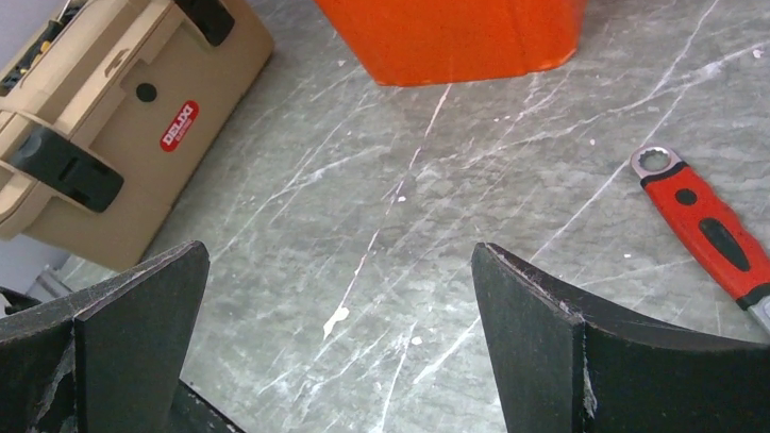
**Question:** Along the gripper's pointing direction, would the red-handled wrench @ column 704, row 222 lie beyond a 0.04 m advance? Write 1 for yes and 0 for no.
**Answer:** 1

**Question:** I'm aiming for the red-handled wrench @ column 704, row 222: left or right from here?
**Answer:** Right.

